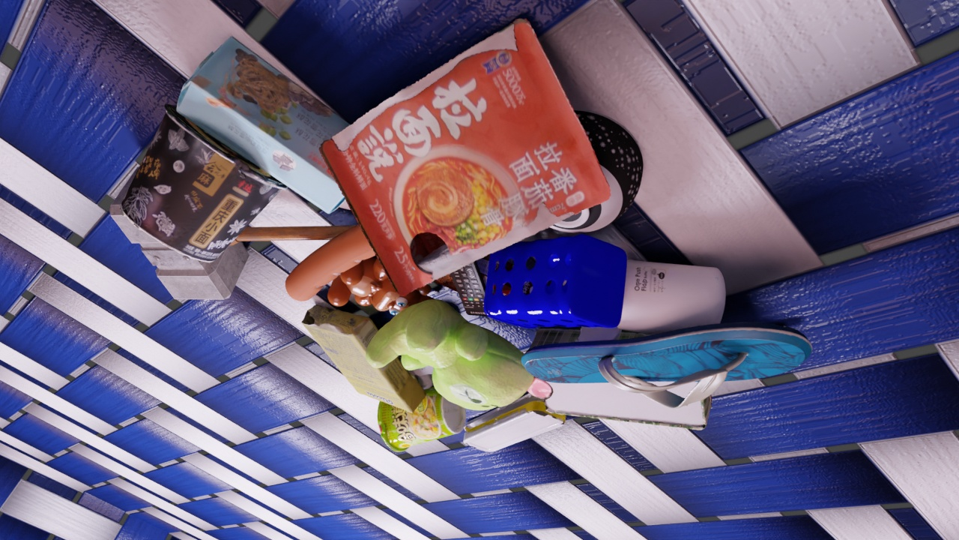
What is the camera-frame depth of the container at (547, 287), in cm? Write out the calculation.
Edge pixels: (486, 281), (626, 279)
Physical span across the view ≈ 13.9 cm
Apparent span = sqrt((626 - 486)^2 + (281 - 279)^2) = 140 px
Focal length ≈ 690 px
Distance = focal length * physical span / apparent span = 690 * 13.9 / 140 = 68.5 cm
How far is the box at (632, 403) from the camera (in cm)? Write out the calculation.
Edge pixels: (550, 385), (711, 401)
Physical span across the view ≈ 19.3 cm
Apparent span = sqrt((711 - 550)^2 + (401 - 385)^2) = 162 px
Distance = focal length * physical span / apparent span = 690 * 19.3 / 162 = 82.2 cm
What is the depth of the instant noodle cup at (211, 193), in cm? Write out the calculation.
Edge pixels: (165, 107), (279, 190)
Physical span across the view ≈ 14.3 cm
Apparent span = sqrt((279 - 165)^2 + (190 - 107)^2) = 141 px
Distance = focal length * physical span / apparent span = 690 * 14.3 / 141 = 70.0 cm
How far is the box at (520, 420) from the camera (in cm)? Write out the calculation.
Edge pixels: (462, 442), (548, 409)
Physical span across the view ≈ 14.0 cm
Apparent span = sqrt((548 - 462)^2 + (442 - 409)^2) = 92 px
Distance = focal length * physical span / apparent span = 690 * 14.0 / 92 = 105.0 cm
